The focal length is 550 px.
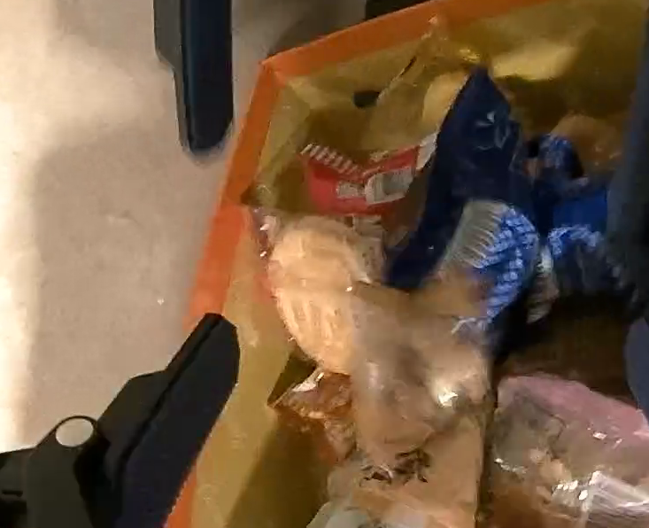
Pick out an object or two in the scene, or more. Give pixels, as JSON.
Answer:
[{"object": "blue wrapper", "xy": [482, 205]}, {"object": "orange box", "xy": [226, 250]}]

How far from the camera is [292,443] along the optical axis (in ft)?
1.022

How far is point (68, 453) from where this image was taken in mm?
72

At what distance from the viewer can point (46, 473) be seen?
6.7 cm

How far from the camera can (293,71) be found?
0.329m

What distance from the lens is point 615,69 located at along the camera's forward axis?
0.246 metres

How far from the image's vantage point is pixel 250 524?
28.4 cm

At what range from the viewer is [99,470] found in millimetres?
75
